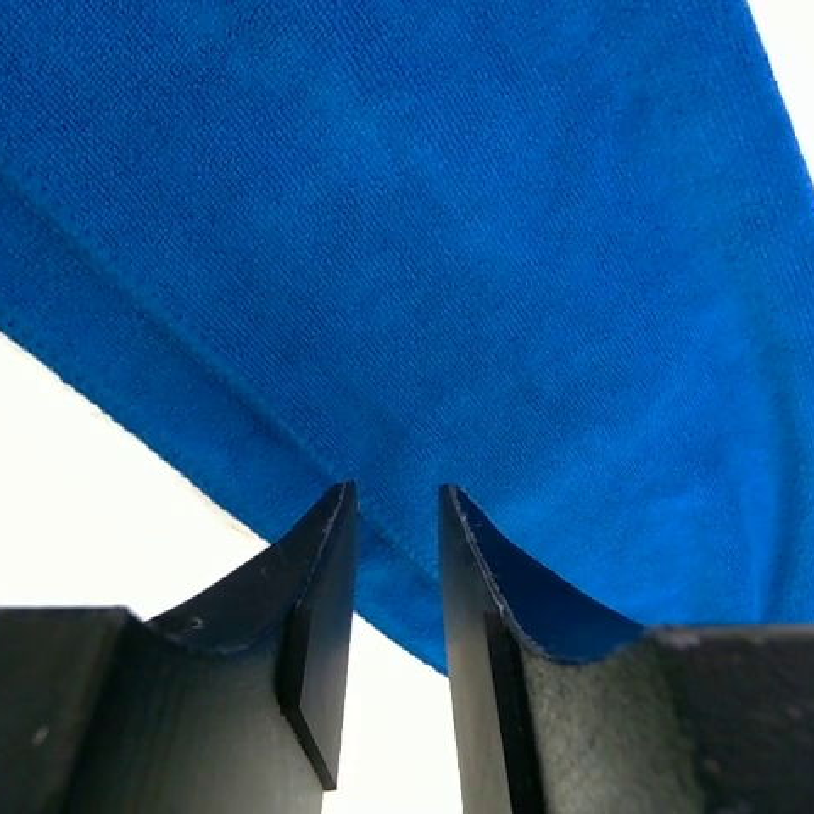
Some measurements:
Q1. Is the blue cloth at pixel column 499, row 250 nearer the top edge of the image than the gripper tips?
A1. yes

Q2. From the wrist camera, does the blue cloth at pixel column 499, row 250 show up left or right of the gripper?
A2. right

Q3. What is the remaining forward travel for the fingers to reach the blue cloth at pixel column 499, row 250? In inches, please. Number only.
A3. 1.7

